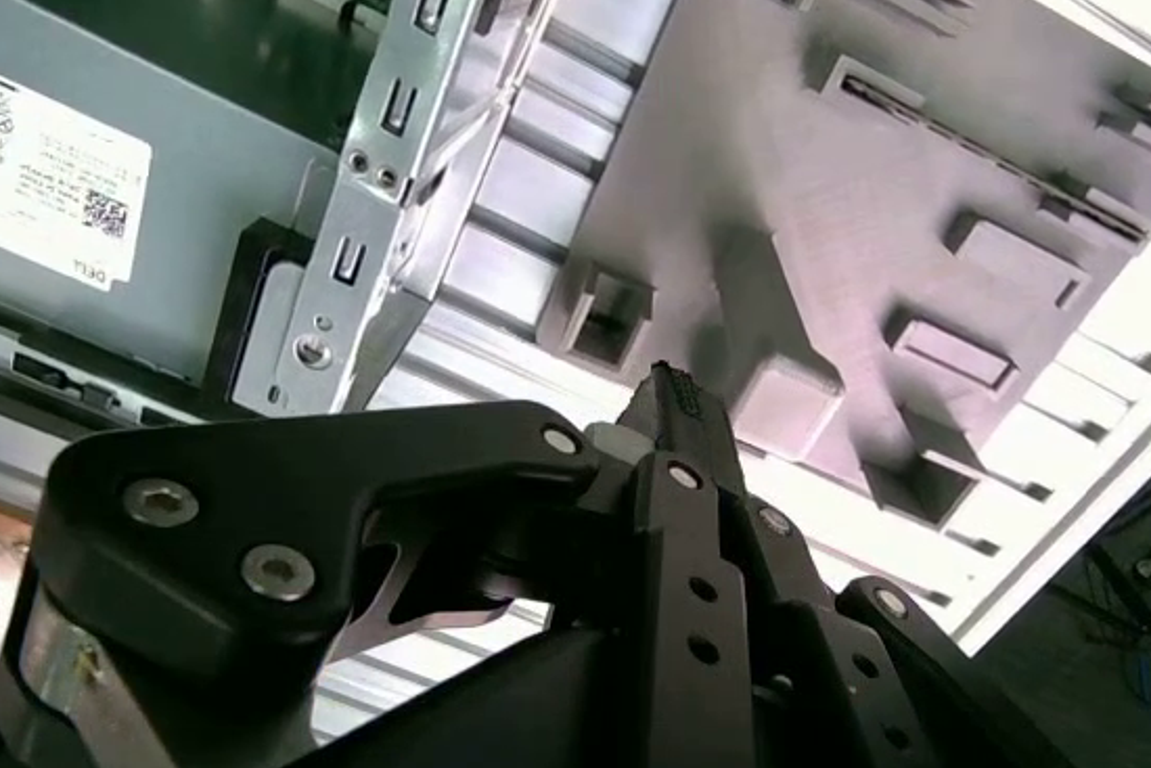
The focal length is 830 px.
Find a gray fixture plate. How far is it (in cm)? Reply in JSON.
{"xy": [731, 141], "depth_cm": 33.1}
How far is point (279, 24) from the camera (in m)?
0.28
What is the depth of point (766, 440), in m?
0.24
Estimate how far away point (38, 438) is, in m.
0.43
